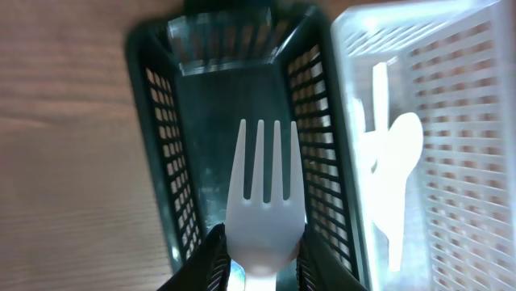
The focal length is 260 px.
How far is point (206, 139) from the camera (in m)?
0.237
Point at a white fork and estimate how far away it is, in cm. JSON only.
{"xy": [264, 225], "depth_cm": 8.7}
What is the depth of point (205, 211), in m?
0.241
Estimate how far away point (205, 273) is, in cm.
6.2
